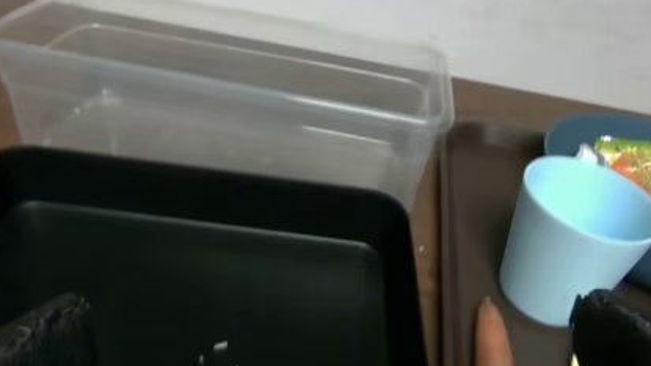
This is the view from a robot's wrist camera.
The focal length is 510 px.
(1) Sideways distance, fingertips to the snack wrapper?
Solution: 0.249 m right
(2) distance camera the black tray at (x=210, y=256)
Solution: 0.324 m
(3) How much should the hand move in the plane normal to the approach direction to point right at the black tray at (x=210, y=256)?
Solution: 0.076 m left, then 0.137 m down
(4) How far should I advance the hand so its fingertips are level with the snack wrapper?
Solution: 0.294 m
